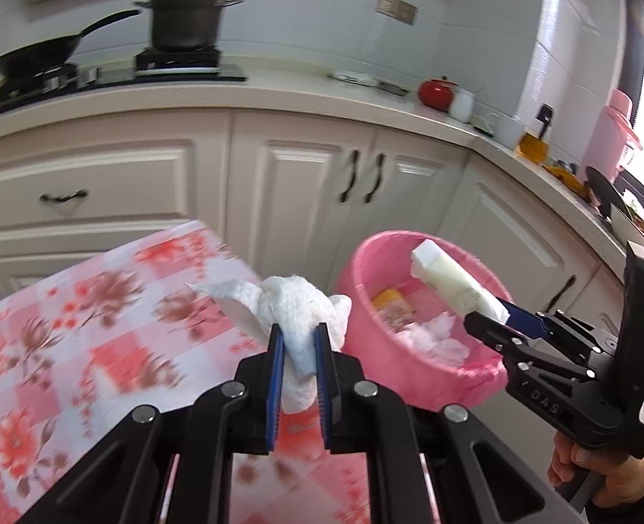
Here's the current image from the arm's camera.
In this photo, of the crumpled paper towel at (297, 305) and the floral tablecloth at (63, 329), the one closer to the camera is the crumpled paper towel.
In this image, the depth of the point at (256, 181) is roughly 582 mm.
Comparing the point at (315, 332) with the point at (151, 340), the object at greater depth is the point at (151, 340).
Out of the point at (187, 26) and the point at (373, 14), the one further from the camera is the point at (373, 14).
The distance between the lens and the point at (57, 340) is 219 mm.
